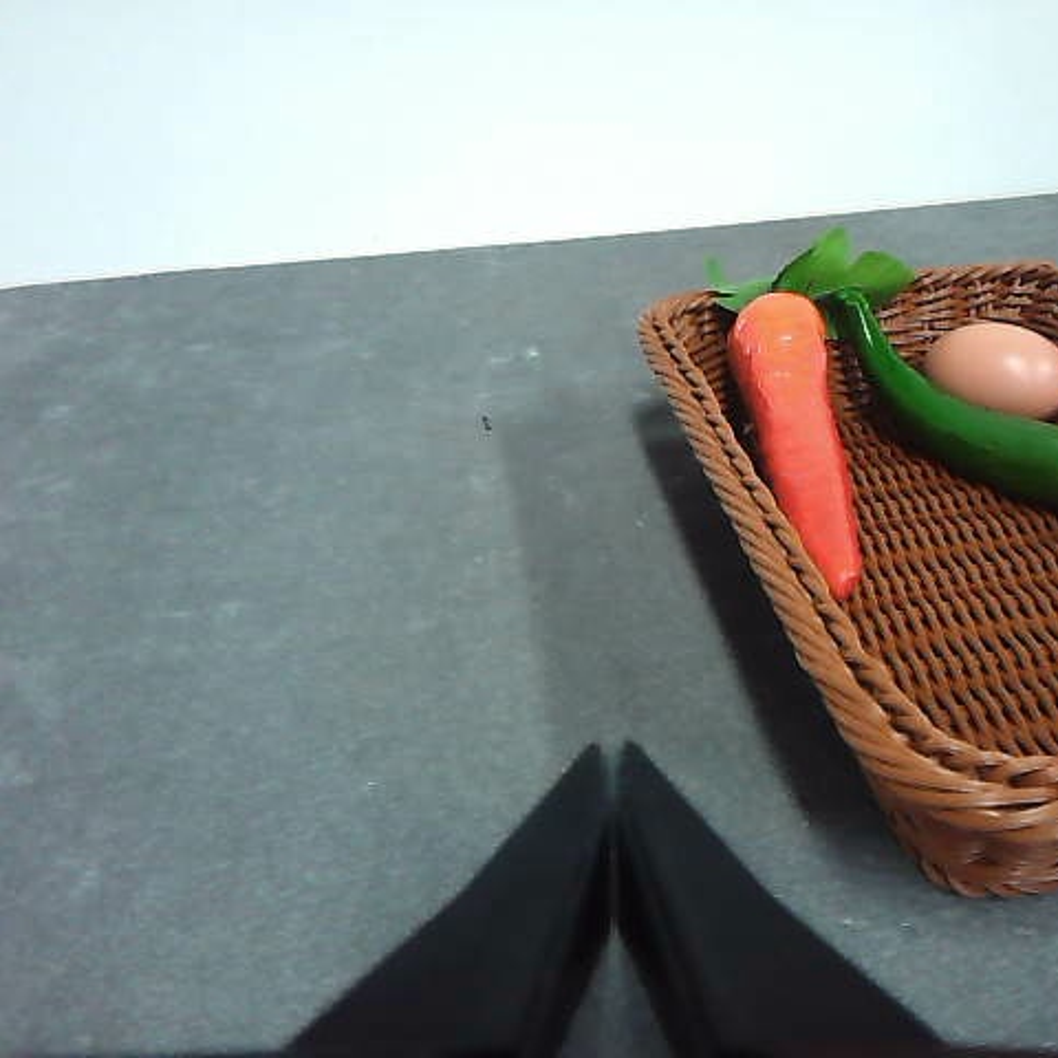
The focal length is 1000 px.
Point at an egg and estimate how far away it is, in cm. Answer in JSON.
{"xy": [999, 366], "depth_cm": 40.4}
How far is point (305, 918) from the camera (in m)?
0.254
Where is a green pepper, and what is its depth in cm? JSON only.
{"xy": [1017, 441], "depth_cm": 37.1}
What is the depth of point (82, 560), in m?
0.397
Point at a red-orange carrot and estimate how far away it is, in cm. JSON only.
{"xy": [801, 430], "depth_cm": 36.2}
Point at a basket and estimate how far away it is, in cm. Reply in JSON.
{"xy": [1039, 640], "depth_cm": 31.5}
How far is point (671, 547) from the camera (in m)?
0.387
